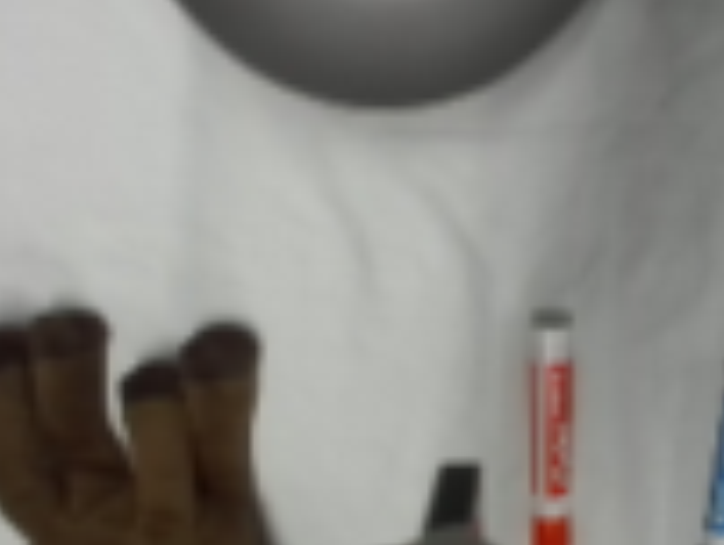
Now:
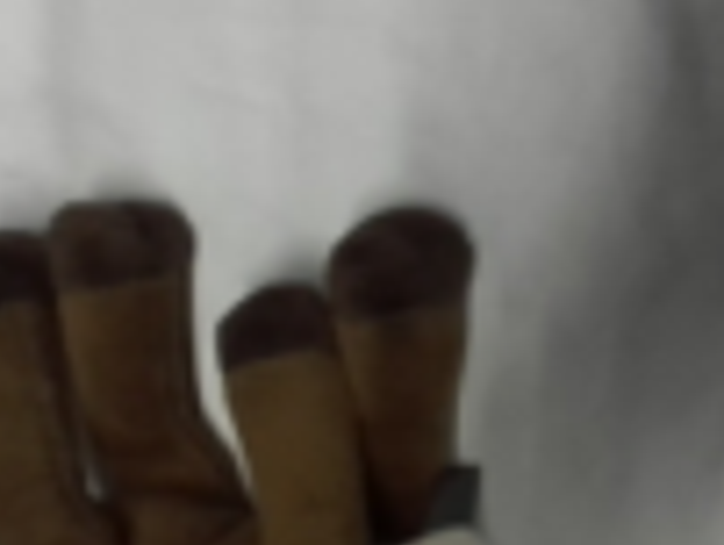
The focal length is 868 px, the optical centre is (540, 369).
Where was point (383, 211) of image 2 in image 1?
[213, 324]
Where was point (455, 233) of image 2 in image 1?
[252, 338]
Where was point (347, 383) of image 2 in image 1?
[188, 414]
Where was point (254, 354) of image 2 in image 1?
[138, 398]
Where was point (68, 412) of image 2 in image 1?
[34, 423]
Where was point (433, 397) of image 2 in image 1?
[234, 423]
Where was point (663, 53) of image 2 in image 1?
[353, 259]
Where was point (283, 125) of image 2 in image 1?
[160, 277]
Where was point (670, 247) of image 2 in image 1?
[361, 351]
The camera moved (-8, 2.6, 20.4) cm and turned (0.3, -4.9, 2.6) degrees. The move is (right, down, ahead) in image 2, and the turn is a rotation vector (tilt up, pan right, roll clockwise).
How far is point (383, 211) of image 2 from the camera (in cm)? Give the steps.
In image 1: (213, 324)
Lens distortion: small
Corrected for the turn = (213, 324) rotated by (-0.3, 4.9, -2.6) degrees = (294, 343)
Shift in y = 343 - 211 = 132 px
Pixels from centre = 343 - 369 = -26 px
Depth = (focal length * move down - pixels from centre * move ahead) / shift = (868 * 2.6 - (-26) * 20.4) / 132 = (2256.8 - (-530.4)) / 132 = 2787.2 / 132 = 21.1 cm
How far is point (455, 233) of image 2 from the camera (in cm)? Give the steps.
In image 1: (252, 338)
Lens distortion: small
Corrected for the turn = (252, 338) rotated by (-0.3, 4.9, -2.6) degrees = (331, 354)
Shift in x = 331 - 455 = -124 px
Pixels from centre = 331 - 540 = -209 px
Depth = (focal length * move right - pixels from centre * move ahead) / shift = (868 * (-8) - (-209) * 20.4) / (-124) = (-6944 - (-4263.6)) / (-124) = -2680.4 / (-124) = 21.6 cm
